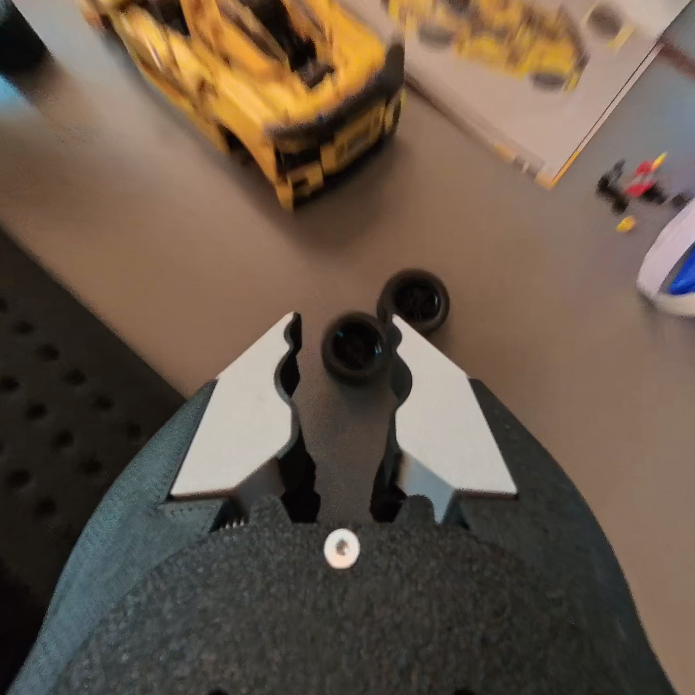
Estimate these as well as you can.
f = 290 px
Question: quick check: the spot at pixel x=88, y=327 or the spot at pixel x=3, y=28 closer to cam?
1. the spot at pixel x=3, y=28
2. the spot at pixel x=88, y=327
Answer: 2. the spot at pixel x=88, y=327

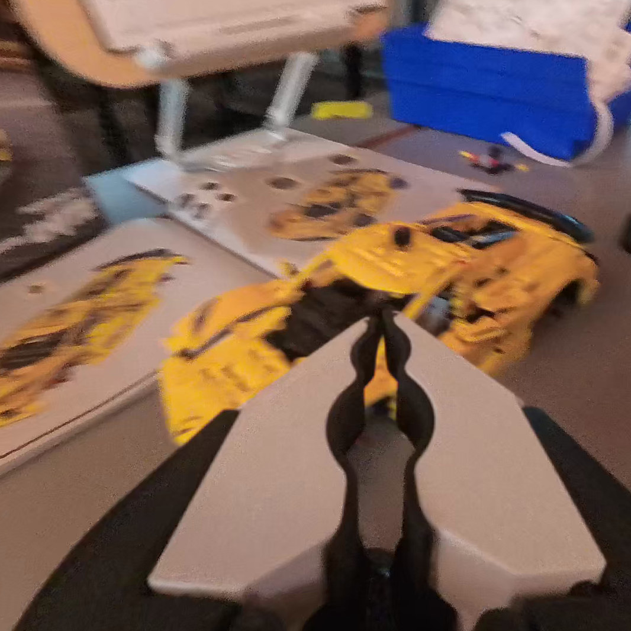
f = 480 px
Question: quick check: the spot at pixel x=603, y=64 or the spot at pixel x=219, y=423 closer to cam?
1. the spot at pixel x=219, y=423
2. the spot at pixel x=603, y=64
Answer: 1. the spot at pixel x=219, y=423

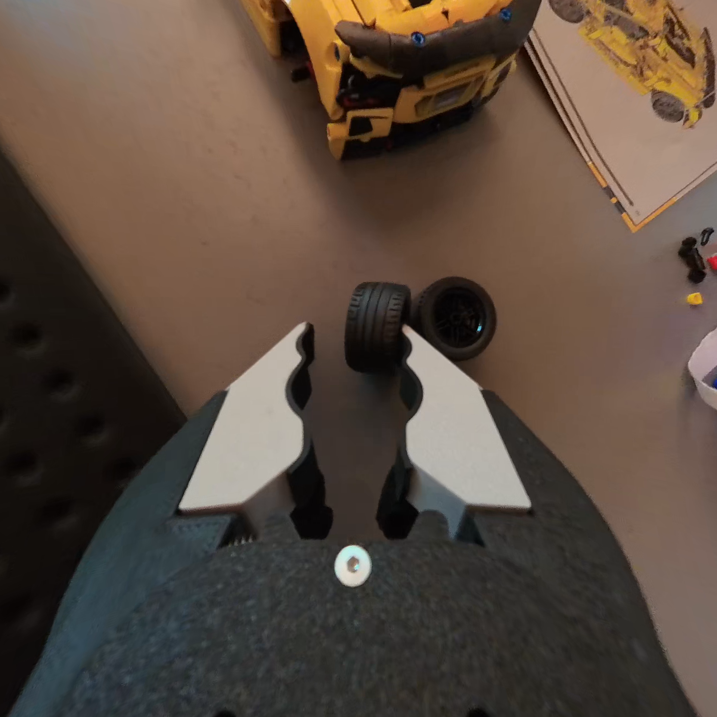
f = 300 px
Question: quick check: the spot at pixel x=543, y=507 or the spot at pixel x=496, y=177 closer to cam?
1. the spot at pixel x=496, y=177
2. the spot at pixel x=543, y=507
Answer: 2. the spot at pixel x=543, y=507

